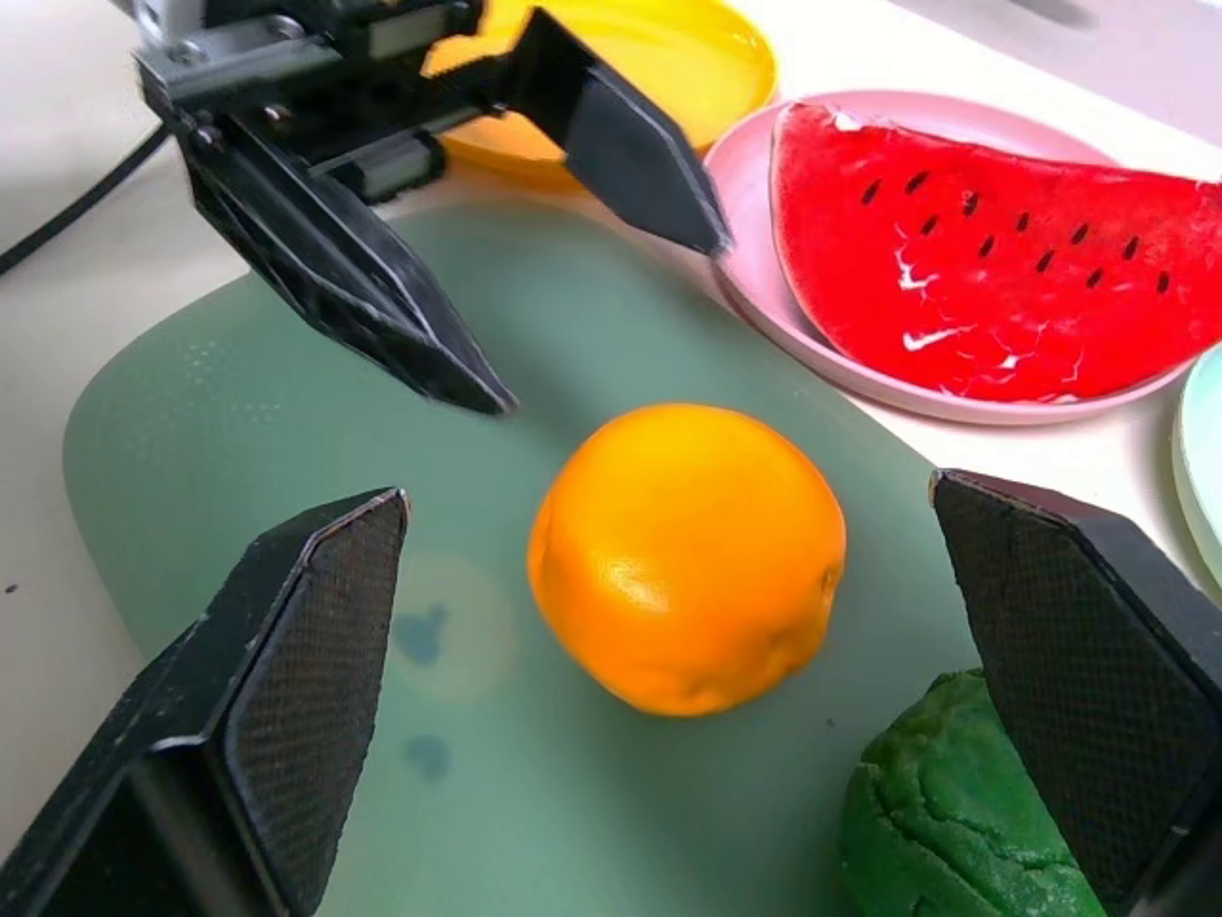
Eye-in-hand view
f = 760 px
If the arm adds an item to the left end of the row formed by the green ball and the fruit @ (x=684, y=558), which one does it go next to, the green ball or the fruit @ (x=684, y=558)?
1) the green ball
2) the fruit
2
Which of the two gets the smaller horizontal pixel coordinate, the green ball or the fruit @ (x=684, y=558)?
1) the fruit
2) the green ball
1
